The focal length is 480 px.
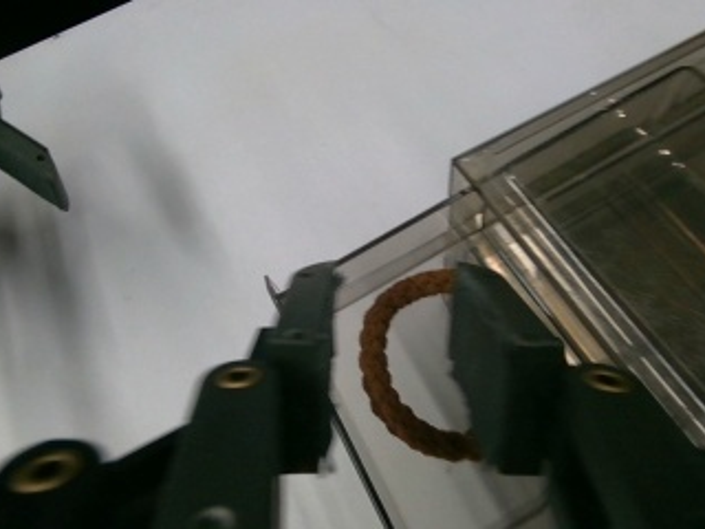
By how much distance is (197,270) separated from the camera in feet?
0.822

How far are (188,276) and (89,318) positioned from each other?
0.185ft

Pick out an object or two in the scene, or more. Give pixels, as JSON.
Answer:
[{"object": "brown braided ring", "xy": [380, 364]}]

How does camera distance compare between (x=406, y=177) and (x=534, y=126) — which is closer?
(x=534, y=126)

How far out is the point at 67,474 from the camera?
55 millimetres

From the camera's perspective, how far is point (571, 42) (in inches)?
10.93

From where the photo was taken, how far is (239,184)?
0.889 ft

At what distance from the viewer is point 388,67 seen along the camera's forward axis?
0.292 metres

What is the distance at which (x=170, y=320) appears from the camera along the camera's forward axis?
0.787 ft

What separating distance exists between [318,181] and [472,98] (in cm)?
10.0

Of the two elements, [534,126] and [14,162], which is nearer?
[534,126]

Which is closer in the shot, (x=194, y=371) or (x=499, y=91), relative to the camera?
(x=194, y=371)

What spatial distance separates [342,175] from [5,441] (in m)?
0.212

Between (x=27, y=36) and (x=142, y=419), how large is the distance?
344 millimetres

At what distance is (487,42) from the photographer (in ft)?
0.945

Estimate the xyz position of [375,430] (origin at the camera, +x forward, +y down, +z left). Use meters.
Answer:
(0.202, 0.070, -0.010)

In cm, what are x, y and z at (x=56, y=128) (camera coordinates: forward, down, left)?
(31.5, -9.1, 19.8)

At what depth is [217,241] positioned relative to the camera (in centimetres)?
25.6
